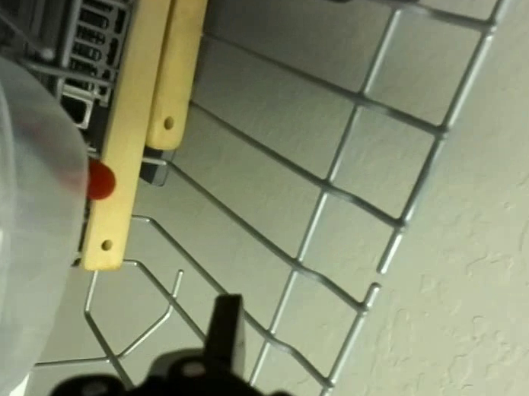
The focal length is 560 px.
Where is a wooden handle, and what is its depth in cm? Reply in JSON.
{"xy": [106, 235], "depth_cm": 33.7}
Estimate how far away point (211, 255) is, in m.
0.510
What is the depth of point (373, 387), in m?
0.400
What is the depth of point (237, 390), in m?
0.108
